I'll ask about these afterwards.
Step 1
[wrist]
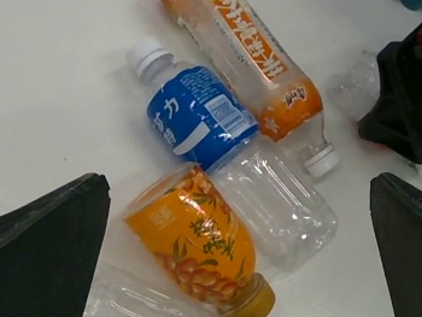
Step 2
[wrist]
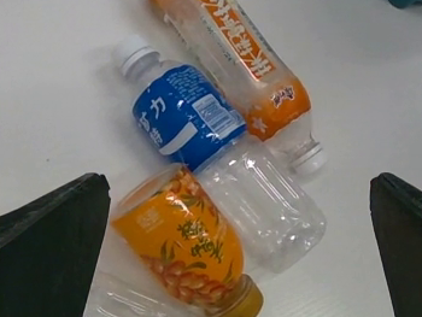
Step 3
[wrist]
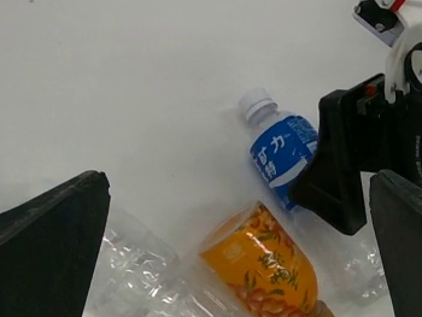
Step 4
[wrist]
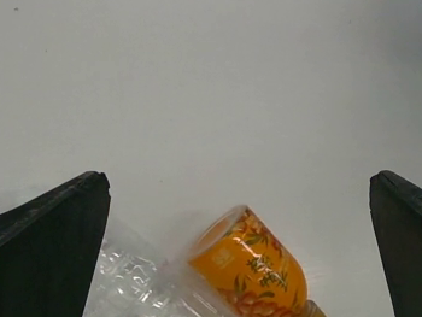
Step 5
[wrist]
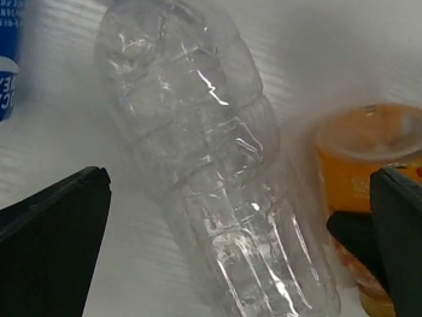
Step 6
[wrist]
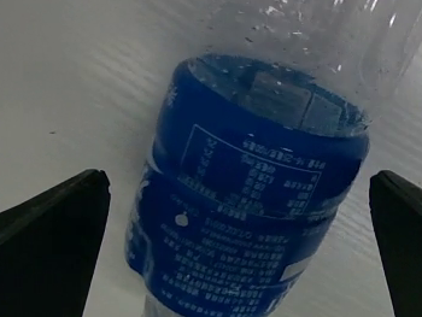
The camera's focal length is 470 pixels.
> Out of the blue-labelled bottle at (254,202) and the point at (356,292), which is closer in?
The blue-labelled bottle at (254,202).
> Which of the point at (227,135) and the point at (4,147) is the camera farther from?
The point at (4,147).
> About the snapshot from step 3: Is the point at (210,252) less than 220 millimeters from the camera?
Nope.
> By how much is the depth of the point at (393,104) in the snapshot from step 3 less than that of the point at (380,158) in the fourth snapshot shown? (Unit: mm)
211 millimeters.
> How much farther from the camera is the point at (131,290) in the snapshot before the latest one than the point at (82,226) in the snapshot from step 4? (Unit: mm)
117 millimeters.
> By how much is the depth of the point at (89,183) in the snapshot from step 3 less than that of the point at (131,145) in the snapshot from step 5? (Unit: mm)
97 millimeters.
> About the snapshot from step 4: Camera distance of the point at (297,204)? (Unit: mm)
449 millimeters.
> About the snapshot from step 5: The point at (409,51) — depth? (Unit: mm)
264 millimeters.
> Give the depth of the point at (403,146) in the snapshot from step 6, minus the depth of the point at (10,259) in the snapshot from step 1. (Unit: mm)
80 millimeters.
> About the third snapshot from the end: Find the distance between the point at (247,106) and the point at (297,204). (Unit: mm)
112 millimeters.
